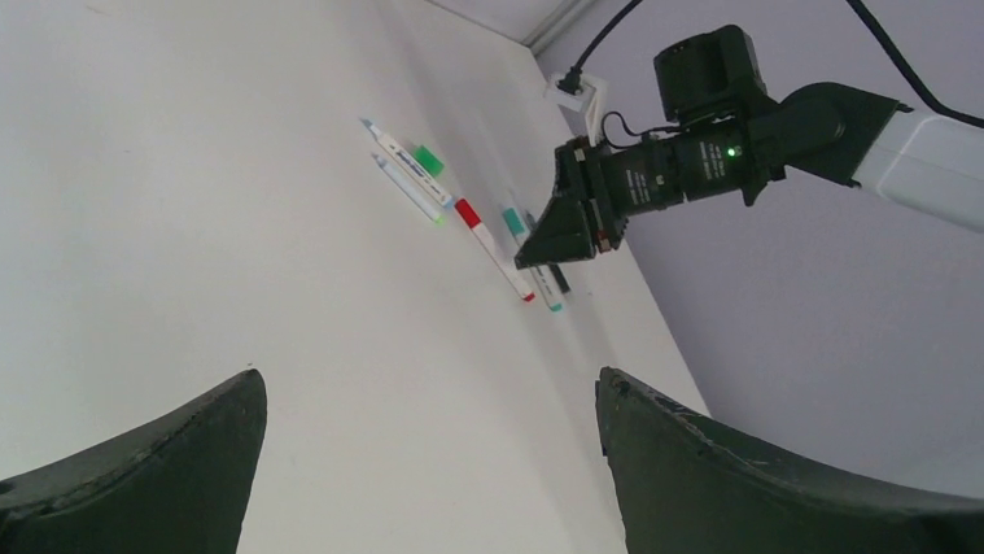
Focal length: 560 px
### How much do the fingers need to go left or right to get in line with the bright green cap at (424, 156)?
0.9 cm left

